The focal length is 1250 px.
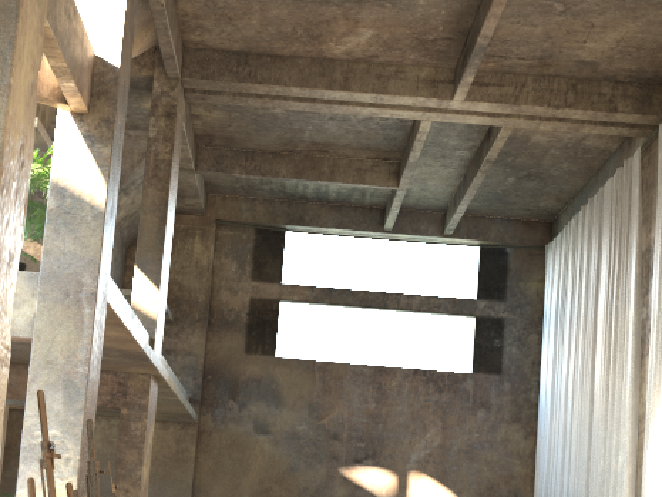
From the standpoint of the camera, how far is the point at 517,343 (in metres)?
29.9

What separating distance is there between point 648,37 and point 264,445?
13878mm

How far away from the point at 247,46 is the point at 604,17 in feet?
18.8

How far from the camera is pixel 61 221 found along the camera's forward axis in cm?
1298

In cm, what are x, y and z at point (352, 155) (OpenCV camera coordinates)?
(43, -189, 2637)

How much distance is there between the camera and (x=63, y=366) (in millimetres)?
12642

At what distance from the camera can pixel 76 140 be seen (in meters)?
13.2

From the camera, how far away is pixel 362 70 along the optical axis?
21.2 m

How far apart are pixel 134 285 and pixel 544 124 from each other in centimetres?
757

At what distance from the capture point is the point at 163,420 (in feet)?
94.5

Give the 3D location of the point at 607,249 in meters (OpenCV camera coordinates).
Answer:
(5.19, 0.06, 23.96)

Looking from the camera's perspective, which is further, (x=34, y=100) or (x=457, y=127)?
(x=457, y=127)

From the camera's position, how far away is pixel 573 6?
1867cm

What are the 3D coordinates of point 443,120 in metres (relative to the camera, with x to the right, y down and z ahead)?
(1.94, -2.19, 22.17)

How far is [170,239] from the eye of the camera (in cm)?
2126

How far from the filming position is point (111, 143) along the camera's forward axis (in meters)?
13.2

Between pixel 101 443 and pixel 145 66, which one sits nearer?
pixel 145 66

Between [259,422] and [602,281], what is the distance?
9.25 m

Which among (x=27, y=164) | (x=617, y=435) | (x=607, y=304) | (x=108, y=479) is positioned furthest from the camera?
(x=108, y=479)

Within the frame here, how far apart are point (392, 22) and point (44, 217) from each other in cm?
745

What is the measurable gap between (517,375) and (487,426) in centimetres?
143

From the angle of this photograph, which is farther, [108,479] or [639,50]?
[108,479]

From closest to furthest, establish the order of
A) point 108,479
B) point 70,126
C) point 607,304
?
point 70,126
point 607,304
point 108,479
